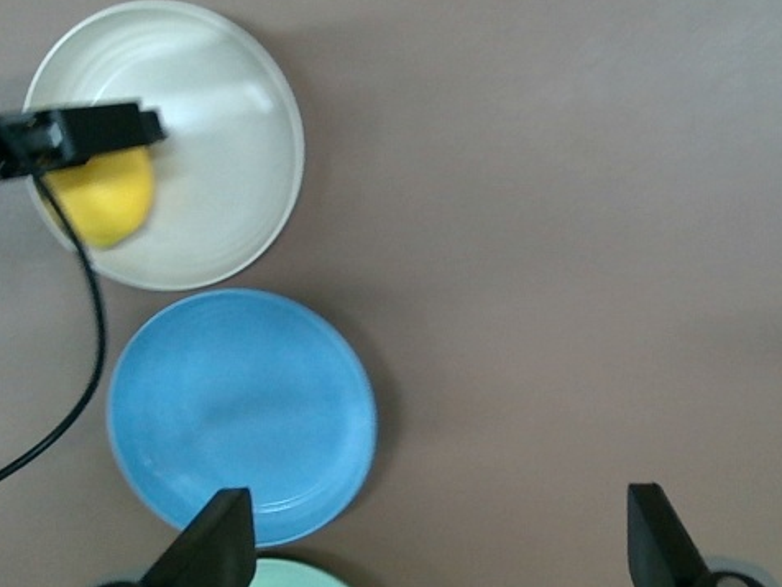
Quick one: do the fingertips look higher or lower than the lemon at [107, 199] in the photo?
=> lower
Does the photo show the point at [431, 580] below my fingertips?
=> yes
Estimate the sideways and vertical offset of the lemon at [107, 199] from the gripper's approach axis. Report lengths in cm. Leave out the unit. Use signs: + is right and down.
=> (-23.7, -7.0)
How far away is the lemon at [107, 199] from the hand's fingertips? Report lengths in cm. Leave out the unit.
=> 36.5
